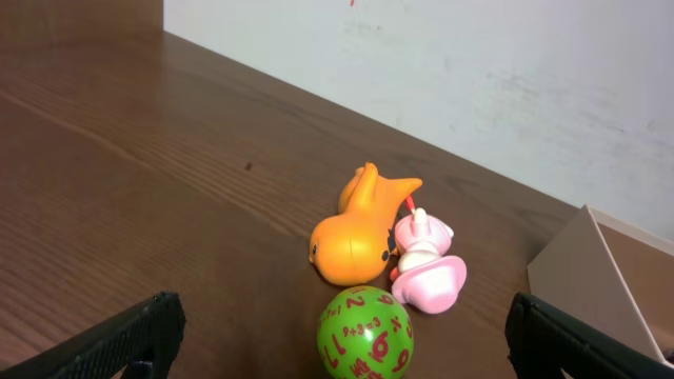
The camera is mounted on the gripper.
> Estimate how much forward motion is left before the fingertips come level with the green ball.
A) 15 centimeters
B) 8 centimeters
C) 61 centimeters
D) 31 centimeters
B
> Determine if the end effector, advanced 30 centimeters along its pointing direction, would still be short of the yellow toy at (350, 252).
A) Yes
B) No
B
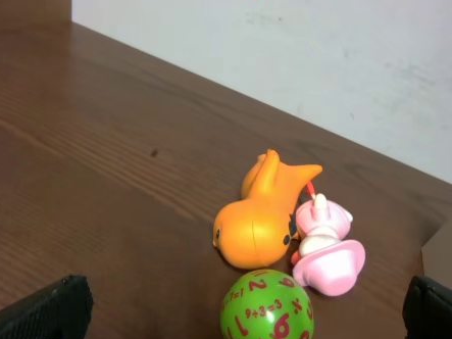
> Estimate how much forward motion is left before the fingertips come level with the yellow toy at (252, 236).
A) 25 centimeters
B) 15 centimeters
B
> Determine if the end effector, advanced 5.8 centimeters along its pointing direction, would still be short of the green ball.
A) Yes
B) No
A
